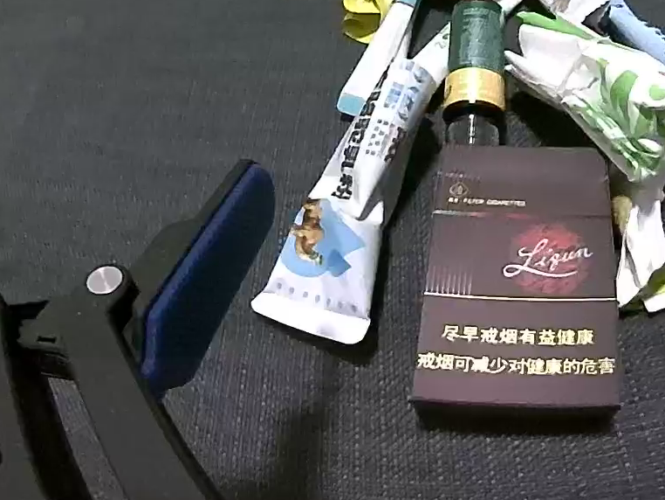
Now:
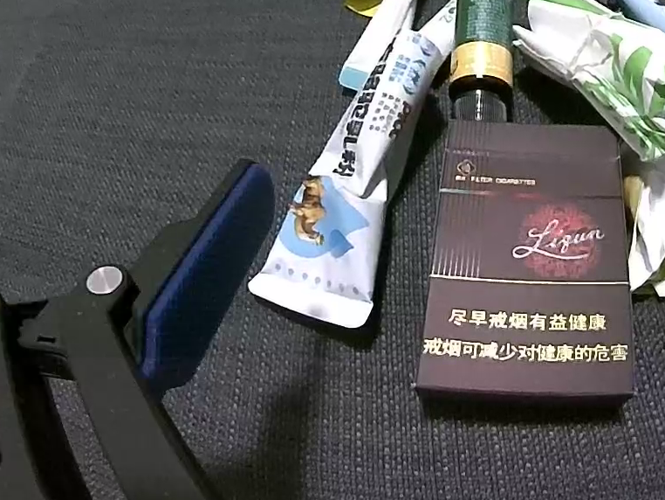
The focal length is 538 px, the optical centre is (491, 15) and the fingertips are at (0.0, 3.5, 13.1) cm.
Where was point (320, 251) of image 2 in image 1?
[319, 271]
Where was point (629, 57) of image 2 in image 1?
[615, 80]
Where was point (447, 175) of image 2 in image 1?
[440, 197]
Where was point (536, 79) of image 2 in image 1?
[528, 103]
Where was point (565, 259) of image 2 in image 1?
[554, 276]
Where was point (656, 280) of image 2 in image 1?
[645, 295]
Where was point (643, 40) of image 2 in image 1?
[629, 64]
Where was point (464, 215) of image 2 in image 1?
[457, 235]
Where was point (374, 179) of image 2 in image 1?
[371, 202]
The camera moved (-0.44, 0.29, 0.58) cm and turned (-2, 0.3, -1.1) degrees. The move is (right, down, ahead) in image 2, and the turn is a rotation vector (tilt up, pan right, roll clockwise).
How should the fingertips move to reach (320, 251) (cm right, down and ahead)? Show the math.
In image 1: (319, 271)
Lens distortion: too large to triangulate
Depth: about 12.8 cm
Right of the camera: about -4.6 cm
Down from the camera: about 6.3 cm
From the fingertips = (right, down, depth) - fingertips = (-4.6, 6.3, 12.8) - (0.0, 3.5, 13.1) = (-4.6, 2.8, -0.3) cm
Between the fingers? no
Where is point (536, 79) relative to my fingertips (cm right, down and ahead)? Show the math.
In image 1: (528, 103)
Lens distortion: small
Without the rotation = (528, 103) rotated by (2, -0.3, 1.1) degrees = (523, 84)
Parallax in x = 523 - 536 = -13 px
Pixels from centre = 523 - 491 = 32 px
Depth = (focal length * move right - pixels from centre * move ahead) / parallax = (538 * (-0.44) - 32 * 0.58) / (-13) = (-236.72 - 18.56) / (-13) = -255.28 / (-13) = 19.6 cm
Right of the camera = (x - centre x) * depth / focal length = (536 - 491) * 19.6 / 538 = 1.6 cm
Down from the camera = (y - centre y) * depth / focal length = (79 - 15) * 19.6 / 538 = 2.3 cm
From the fingertips = (right, down, depth) - fingertips = (1.6, 2.3, 19.6) - (0.0, 3.5, 13.1) = (1.6, -1.2, 6.5) cm
Between the fingers? no
